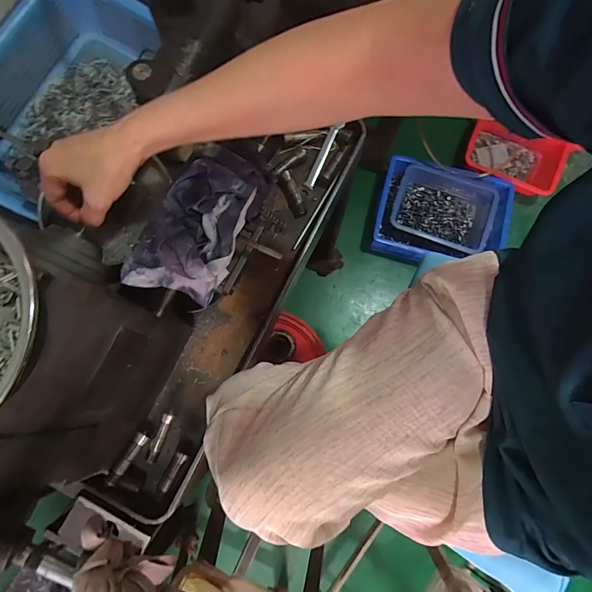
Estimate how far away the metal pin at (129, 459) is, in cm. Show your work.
Edges: (145, 433), (108, 486)
Physical size ~ 9.1 cm
Size in the image = sqrt((145 - 108)**2 + (486 - 433)**2) = 65 px
Focal length ~ 370 px
Depth = focal length * physical size / size in the image = 370 * 9.1 / 65 = 51.8 cm
